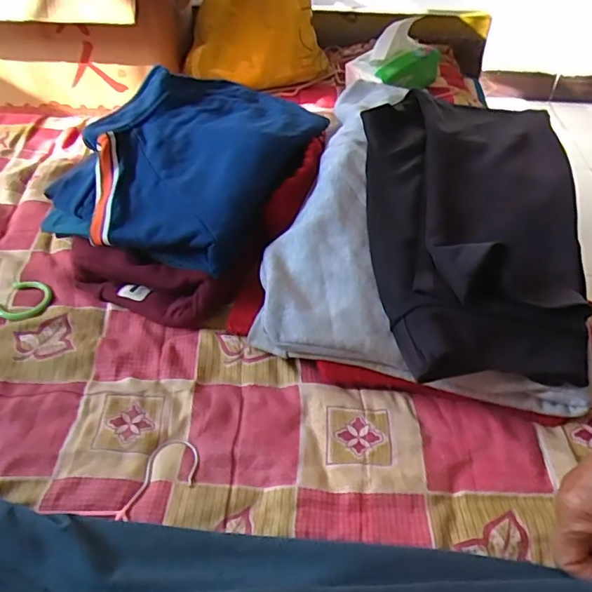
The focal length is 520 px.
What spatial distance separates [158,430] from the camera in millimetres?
460

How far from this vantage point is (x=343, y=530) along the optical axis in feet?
1.308

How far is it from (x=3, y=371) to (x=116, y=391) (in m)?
0.114

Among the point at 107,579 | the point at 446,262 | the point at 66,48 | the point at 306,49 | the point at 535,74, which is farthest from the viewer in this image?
the point at 535,74

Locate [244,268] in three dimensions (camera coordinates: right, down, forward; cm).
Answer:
(-5.6, -2.9, 56.3)

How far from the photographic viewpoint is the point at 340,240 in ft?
1.698

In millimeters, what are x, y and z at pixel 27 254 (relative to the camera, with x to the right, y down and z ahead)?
(-318, -49, 617)

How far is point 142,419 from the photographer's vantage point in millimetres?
469

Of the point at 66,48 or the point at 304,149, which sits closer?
the point at 304,149

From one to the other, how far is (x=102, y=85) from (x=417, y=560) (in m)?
0.800

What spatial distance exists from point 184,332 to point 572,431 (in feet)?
1.231

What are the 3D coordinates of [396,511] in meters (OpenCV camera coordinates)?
(0.079, 0.169, 0.409)

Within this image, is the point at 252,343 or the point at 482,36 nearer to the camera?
the point at 252,343

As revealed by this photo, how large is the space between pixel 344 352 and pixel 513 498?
176 millimetres

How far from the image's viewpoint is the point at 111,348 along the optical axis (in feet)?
1.691

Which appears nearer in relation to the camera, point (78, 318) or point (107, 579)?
point (107, 579)

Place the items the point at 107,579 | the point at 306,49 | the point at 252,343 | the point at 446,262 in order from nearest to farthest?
the point at 107,579, the point at 446,262, the point at 252,343, the point at 306,49

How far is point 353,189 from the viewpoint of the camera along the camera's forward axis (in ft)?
1.835

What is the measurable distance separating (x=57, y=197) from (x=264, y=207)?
23.3 centimetres

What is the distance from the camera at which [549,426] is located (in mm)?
461

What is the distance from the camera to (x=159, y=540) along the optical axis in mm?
385

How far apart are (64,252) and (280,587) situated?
44.8 cm

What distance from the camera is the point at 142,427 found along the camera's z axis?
464 mm
